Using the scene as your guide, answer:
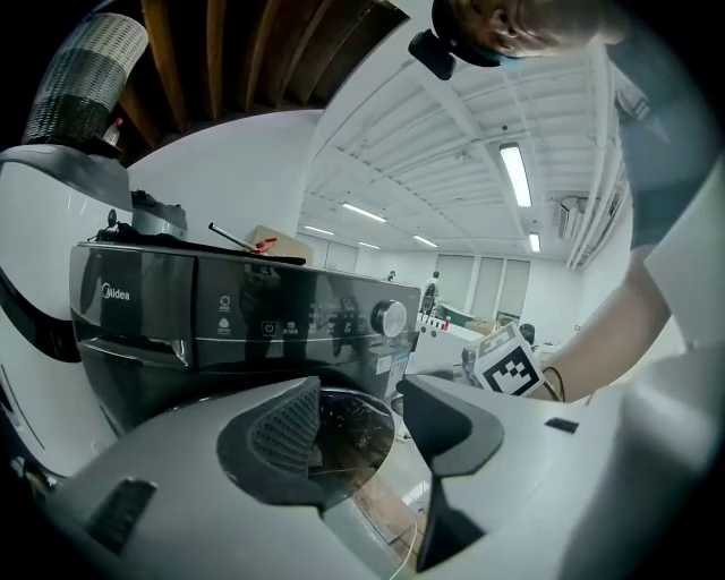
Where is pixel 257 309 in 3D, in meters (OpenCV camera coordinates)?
(-0.121, 0.021, 0.179)

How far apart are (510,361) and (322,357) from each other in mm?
236

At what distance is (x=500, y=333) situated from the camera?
0.191 m

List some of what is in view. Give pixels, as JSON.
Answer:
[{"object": "dark smoked-glass round door", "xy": [352, 425]}]

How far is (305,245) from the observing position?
5.300ft

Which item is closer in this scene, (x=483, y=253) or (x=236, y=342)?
(x=236, y=342)

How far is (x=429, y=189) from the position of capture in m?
2.748

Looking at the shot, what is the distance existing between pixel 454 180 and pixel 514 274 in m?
3.907

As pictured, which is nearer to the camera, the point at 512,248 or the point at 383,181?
the point at 383,181

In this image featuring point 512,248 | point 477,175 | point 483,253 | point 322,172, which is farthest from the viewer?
point 483,253

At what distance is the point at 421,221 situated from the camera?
418.4cm

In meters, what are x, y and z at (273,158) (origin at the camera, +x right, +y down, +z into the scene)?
(-0.833, -1.247, 1.254)

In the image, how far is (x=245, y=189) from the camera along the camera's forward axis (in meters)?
1.180

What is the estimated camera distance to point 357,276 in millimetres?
255

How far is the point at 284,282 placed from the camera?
0.635ft

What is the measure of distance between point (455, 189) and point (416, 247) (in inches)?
139.28

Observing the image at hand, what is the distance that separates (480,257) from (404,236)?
2675 mm

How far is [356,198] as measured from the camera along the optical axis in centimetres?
366.7
